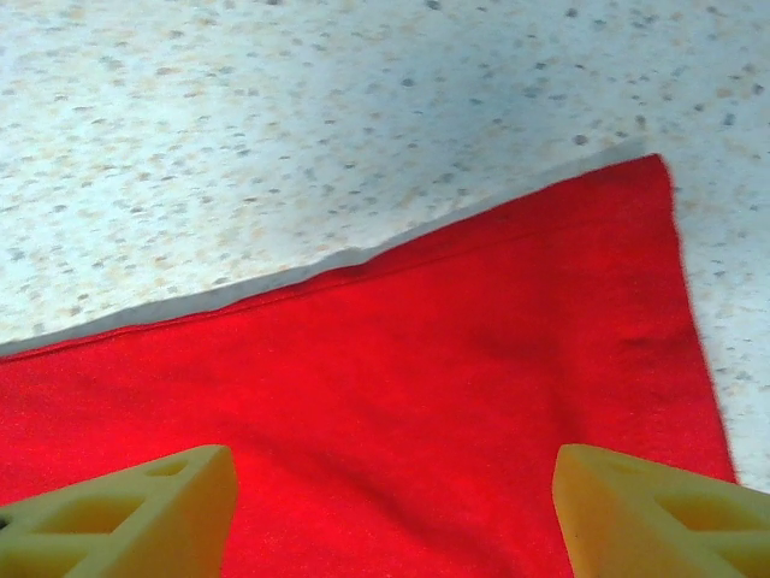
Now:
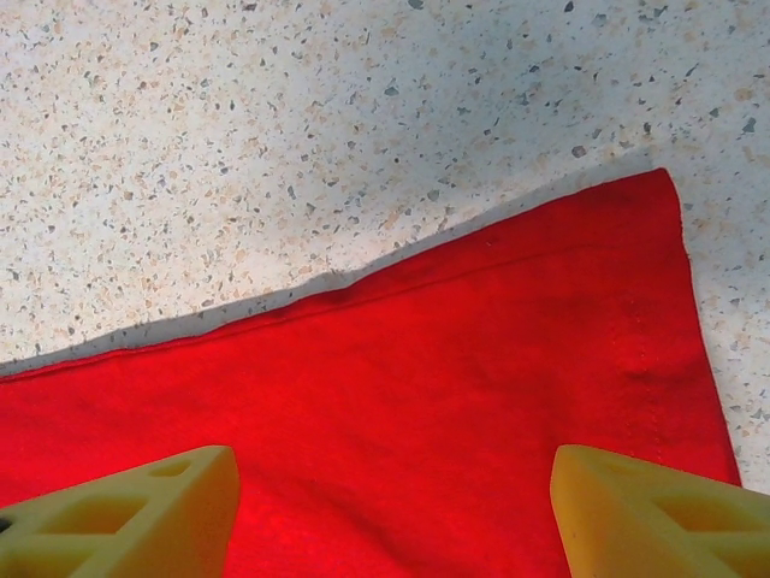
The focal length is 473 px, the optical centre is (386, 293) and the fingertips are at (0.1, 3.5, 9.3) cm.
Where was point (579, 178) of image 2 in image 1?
[581, 163]
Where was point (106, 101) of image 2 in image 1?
[124, 85]
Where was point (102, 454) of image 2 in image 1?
[105, 433]
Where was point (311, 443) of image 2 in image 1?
[323, 414]
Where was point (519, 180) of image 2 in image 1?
[527, 164]
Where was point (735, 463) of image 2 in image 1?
[723, 421]
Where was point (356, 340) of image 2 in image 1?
[372, 312]
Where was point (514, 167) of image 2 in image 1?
[522, 153]
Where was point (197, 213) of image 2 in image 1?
[215, 194]
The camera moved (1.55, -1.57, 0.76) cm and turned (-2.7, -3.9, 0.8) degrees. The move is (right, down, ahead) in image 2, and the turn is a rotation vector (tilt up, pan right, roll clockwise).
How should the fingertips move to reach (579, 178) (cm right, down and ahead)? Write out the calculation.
Match in image 1: (581, 163)
Lens distortion: small
Without the rotation = (581, 163) rotated by (2.7, 3.9, -0.8) degrees = (621, 131)
Parallax in y = 131 - 178 = -47 px
Pixels from centre = 131 - 293 = -162 px
Depth = (focal length * move down - pixels from centre * move ahead) / parallax = (473 * (-1.57) - (-162) * 0.76) / (-47) = (-742.61 - (-123.12)) / (-47) = -619.49 / (-47) = 13.2 cm
Right of the camera = (x - centre x) * depth / focal length = (579 - 386) * 13.2 / 473 = 5.4 cm
Down from the camera = (y - centre y) * depth / focal length = (178 - 293) * 13.2 / 473 = -3.2 cm
Offset = (right, down, depth) - fingertips = (5.4, -3.2, 13.2) - (0.1, 3.5, 9.3) = (5.3, -6.7, 3.9) cm
Between the fingers? no
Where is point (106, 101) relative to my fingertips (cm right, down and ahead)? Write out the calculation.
Match in image 1: (124, 85)
Lens distortion: small
Without the rotation = (124, 85) rotated by (2.7, 3.9, -0.8) degrees = (157, 69)
Parallax in x = 157 - 106 = 51 px
Pixels from centre = 157 - 386 = -229 px
Depth = (focal length * move right - pixels from centre * move ahead) / parallax = (473 * 1.55 - (-229) * 0.76) / 51 = (733.15 - (-174.04)) / 51 = 907.19 / 51 = 17.8 cm
Right of the camera ~ -10.7 cm
Down from the camera ~ -7.3 cm
Offset = (right, down, depth) - fingertips = (-10.7, -7.3, 17.8) - (0.1, 3.5, 9.3) = (-10.8, -10.8, 8.5) cm
Between the fingers? no
